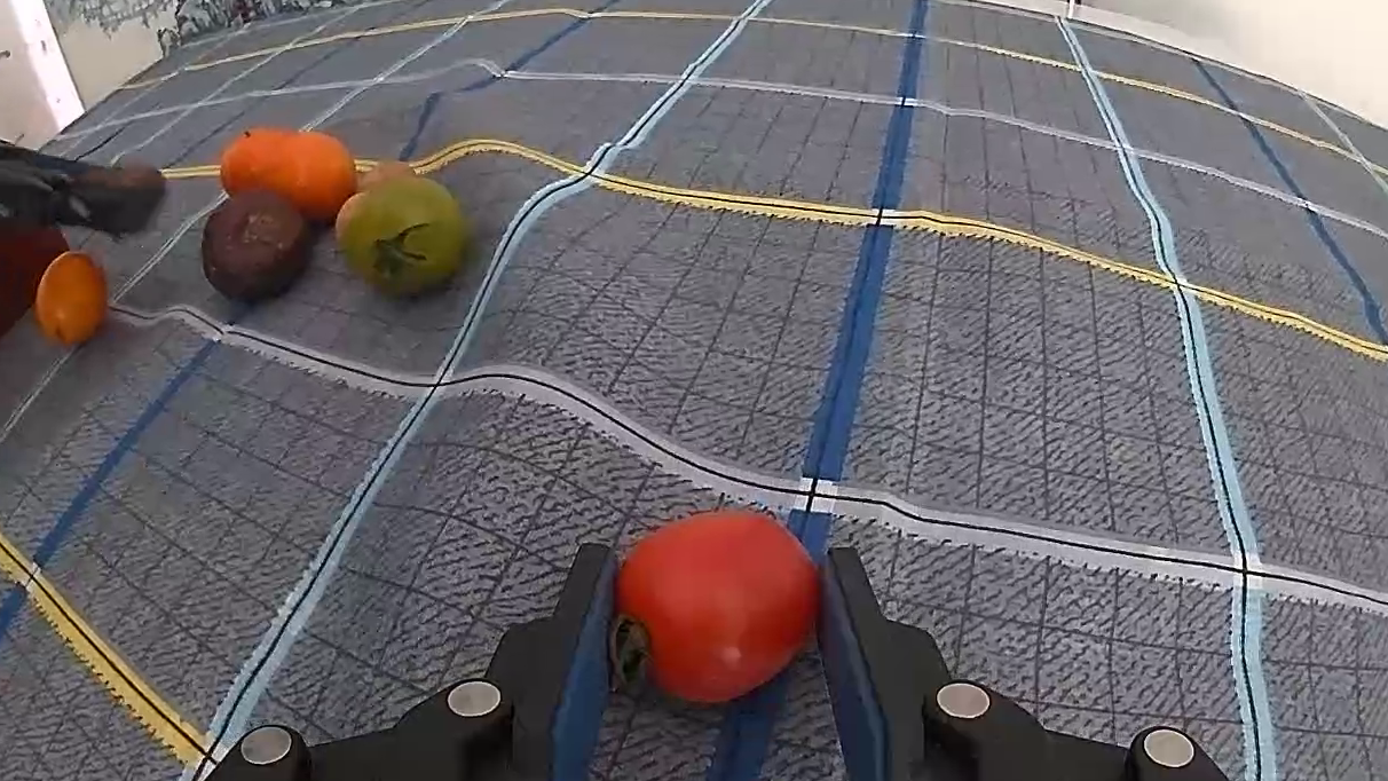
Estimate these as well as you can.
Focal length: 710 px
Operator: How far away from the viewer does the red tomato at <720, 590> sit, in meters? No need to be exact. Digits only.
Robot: 0.10
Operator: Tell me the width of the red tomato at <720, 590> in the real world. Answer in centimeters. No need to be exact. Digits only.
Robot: 3
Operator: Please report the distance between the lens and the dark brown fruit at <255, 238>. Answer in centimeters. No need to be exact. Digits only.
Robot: 20
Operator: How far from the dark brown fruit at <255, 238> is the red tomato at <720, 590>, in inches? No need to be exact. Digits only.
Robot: 8
